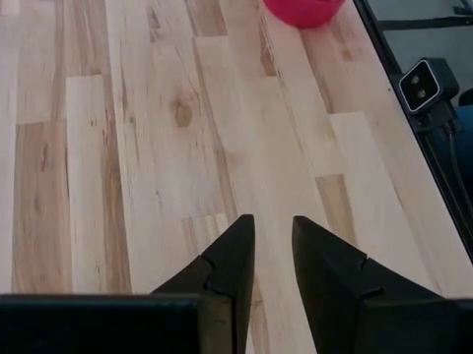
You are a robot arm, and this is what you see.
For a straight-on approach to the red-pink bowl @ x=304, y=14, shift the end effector 5.9 centimetres right and 11.5 centimetres up.
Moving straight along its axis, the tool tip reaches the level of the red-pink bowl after 33.7 centimetres.
